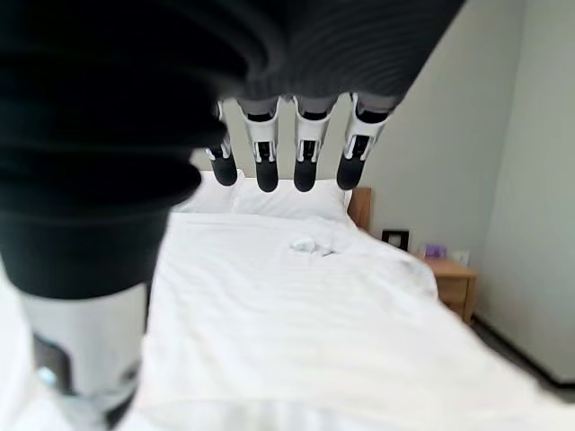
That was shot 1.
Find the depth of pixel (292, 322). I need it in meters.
0.368 m
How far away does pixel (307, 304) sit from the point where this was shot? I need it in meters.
0.414 m
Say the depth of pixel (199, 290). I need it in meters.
0.459 m
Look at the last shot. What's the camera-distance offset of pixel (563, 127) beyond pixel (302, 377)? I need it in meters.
0.676 m
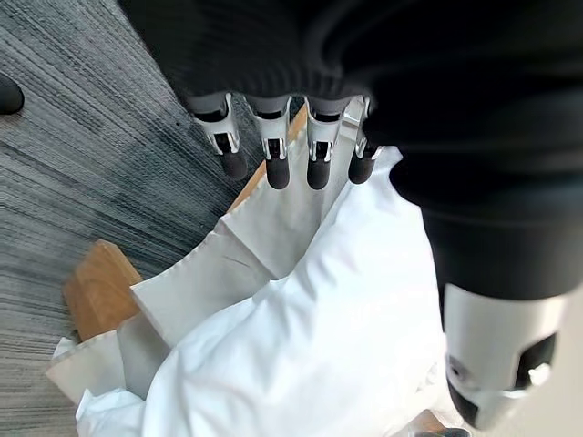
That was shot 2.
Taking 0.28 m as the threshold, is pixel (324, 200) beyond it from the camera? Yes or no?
yes
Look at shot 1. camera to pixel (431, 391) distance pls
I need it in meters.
0.262 m
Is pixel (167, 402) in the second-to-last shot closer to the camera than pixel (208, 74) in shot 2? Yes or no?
no
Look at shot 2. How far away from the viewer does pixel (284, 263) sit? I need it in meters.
0.413 m
